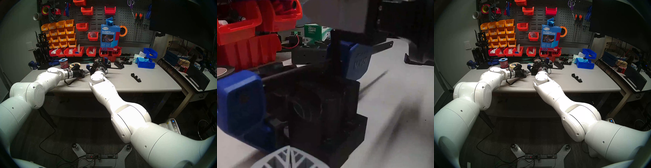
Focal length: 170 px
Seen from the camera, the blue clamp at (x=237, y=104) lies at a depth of 0.10 meters.
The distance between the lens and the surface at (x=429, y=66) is 0.41 meters.
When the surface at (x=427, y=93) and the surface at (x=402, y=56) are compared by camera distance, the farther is the surface at (x=402, y=56).
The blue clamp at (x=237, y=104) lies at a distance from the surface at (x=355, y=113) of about 0.10 meters.
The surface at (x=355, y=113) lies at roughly 0.16 meters from the camera.
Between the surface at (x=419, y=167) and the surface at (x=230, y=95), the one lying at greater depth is the surface at (x=419, y=167).
